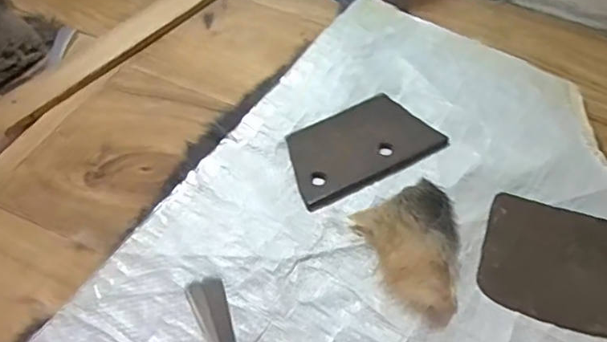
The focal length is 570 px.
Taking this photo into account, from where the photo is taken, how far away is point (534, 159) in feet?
1.951

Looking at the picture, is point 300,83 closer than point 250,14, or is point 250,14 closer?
point 300,83

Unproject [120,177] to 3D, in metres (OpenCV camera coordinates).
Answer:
(-0.189, 0.007, 0.586)

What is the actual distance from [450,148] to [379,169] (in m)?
0.084

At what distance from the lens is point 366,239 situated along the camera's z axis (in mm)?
528

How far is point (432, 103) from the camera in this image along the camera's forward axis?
2.133ft

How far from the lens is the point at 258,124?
615 millimetres

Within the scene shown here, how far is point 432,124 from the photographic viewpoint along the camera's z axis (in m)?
0.632

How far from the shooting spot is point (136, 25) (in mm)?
712

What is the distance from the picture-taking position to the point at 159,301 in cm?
48.0

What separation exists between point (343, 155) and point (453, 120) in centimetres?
13.5

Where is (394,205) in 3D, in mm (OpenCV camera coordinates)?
(86, 32, 539)

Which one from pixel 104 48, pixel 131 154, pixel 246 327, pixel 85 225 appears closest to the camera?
pixel 246 327

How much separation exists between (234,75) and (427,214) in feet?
0.968

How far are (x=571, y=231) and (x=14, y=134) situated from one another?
58.5cm

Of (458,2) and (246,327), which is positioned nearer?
(246,327)

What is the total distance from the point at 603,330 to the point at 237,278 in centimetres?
31.1

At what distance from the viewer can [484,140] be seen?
614 millimetres

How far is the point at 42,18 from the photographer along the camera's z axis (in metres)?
0.793

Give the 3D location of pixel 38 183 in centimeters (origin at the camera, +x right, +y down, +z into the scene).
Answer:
(-27.0, 1.3, 57.9)

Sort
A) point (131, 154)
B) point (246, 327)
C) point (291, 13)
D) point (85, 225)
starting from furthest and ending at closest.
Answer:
1. point (291, 13)
2. point (131, 154)
3. point (85, 225)
4. point (246, 327)

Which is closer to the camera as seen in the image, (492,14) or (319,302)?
(319,302)

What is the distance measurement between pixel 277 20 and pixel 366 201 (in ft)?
1.038
